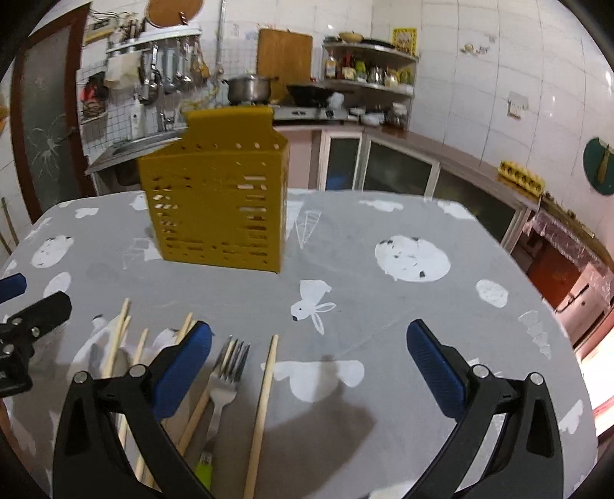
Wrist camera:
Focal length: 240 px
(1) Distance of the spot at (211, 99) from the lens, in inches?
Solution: About 46.5 inches.
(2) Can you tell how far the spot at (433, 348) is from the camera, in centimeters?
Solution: About 7.9 centimeters.
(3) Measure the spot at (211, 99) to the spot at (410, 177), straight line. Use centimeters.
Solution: About 130.9 centimeters.
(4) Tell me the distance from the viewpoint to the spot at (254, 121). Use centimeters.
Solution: About 23.0 centimeters.
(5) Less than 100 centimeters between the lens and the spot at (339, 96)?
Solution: Nope.
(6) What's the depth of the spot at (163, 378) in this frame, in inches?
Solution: About 2.4 inches.
